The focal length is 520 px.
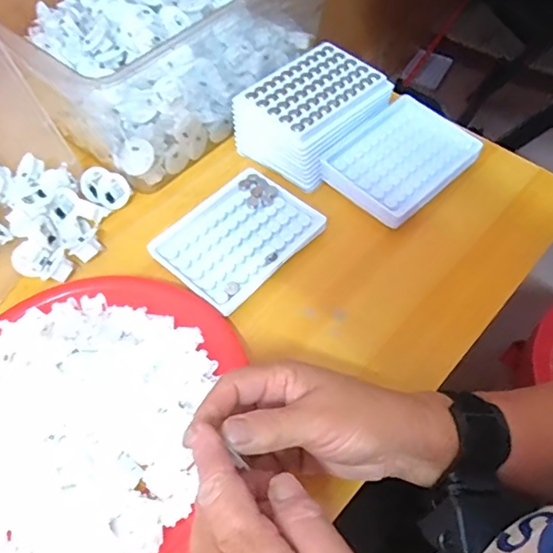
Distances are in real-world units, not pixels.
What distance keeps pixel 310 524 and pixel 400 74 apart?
4.104ft

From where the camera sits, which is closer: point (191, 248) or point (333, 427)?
point (333, 427)

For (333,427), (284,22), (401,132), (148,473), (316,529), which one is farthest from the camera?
(284,22)

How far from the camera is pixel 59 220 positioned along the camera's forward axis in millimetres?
465

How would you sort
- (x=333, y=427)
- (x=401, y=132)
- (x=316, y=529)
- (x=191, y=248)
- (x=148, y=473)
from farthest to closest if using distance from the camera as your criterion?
(x=401, y=132) → (x=191, y=248) → (x=148, y=473) → (x=333, y=427) → (x=316, y=529)

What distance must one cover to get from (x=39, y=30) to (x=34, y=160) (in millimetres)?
150

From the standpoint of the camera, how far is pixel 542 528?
26.6cm

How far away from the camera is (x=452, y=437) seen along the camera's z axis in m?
0.303

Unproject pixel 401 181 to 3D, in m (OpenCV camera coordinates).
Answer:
(0.115, -0.087, 0.474)

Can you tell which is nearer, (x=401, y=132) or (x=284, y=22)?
(x=401, y=132)

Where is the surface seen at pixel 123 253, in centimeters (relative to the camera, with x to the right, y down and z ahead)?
(-13.6, -2.0, 46.1)

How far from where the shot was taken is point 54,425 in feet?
1.157

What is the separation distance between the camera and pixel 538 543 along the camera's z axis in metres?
0.258

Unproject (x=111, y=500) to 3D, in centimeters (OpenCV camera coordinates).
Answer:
(-10.8, 14.7, 33.4)

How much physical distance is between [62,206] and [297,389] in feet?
0.961

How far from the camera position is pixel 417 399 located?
1.034ft

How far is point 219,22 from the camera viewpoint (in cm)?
51.5

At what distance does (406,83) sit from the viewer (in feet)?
4.262

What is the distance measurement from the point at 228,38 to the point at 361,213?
21.9cm

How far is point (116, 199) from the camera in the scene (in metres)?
0.486

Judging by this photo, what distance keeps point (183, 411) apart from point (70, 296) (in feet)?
0.442

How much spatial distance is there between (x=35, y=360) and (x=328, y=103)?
0.328 m
